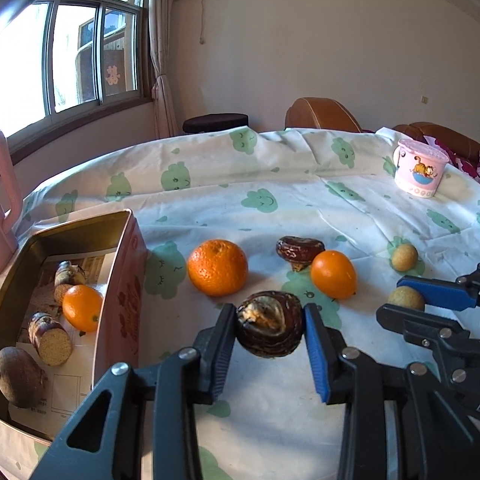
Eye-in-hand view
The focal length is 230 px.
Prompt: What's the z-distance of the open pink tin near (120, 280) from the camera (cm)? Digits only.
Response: 13.2

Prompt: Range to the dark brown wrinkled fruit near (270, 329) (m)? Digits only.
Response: 0.102

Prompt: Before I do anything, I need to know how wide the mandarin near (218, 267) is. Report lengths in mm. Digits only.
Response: 45

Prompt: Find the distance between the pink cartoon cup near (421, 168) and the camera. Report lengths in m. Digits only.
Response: 0.305

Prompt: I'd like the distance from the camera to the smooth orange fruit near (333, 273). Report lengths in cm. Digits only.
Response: 16.3

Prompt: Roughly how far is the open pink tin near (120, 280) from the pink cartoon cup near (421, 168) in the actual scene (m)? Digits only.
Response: 0.426

